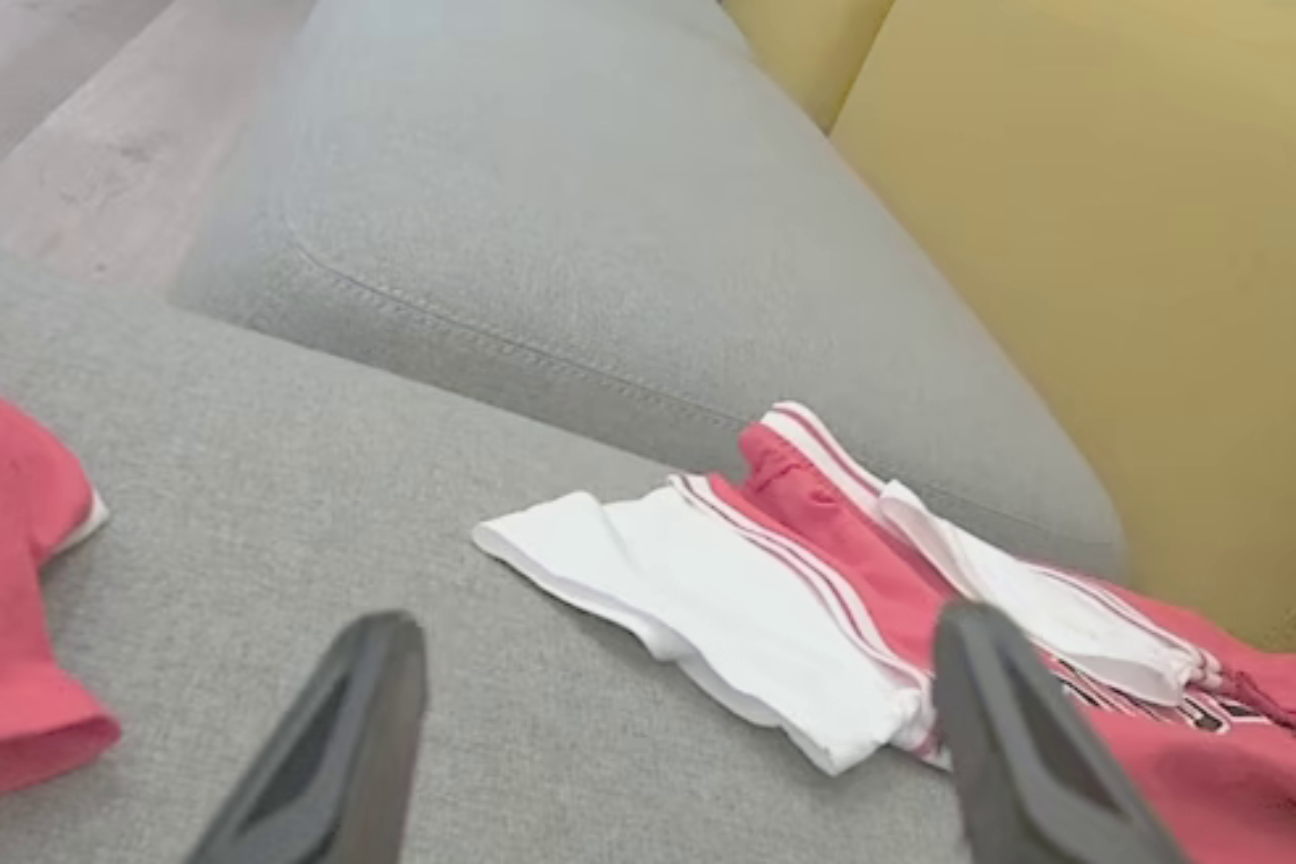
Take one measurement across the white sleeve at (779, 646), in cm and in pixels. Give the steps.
Physical size ≈ 12.8 cm
Edges: (551, 500), (919, 736)
Size in pixels = √((919 − 551)² + (736 − 500)²) = 437 px
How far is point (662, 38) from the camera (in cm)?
138.5
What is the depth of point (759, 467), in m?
0.47
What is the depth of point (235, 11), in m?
2.15
